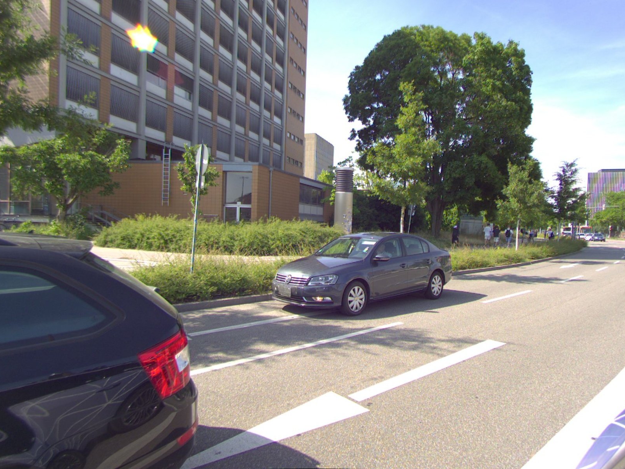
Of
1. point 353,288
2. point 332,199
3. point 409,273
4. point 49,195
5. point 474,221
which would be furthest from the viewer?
point 474,221

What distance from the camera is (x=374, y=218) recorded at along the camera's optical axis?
43.4 meters

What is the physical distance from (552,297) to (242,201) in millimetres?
22312

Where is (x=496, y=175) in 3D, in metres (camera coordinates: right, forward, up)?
(13.77, 29.02, 4.26)

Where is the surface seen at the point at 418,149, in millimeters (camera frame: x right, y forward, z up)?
(3515, 12778, 2697)

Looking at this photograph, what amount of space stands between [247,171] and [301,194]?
703 centimetres

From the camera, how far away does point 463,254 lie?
1569cm

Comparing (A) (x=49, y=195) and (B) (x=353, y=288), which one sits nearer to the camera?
(B) (x=353, y=288)

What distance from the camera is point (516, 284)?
1114 cm

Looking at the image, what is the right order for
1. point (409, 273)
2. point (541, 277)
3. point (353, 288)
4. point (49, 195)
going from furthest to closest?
point (49, 195) > point (541, 277) > point (409, 273) > point (353, 288)

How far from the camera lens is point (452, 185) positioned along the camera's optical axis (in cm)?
3122

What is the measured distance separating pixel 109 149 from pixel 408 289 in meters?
22.7

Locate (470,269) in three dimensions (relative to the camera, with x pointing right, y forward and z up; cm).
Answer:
(593, 1459, -125)

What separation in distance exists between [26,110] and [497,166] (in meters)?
29.6

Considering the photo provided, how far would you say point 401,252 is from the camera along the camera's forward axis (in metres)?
8.00

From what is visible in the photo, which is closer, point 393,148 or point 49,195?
point 393,148

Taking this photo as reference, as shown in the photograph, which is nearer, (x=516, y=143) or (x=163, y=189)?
(x=163, y=189)

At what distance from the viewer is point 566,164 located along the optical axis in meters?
29.9

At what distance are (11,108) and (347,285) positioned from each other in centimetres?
571

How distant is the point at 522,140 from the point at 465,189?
5.65 metres

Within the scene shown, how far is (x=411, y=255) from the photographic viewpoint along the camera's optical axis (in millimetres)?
8015

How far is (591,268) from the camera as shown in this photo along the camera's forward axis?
16.8 metres

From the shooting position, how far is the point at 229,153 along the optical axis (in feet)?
143
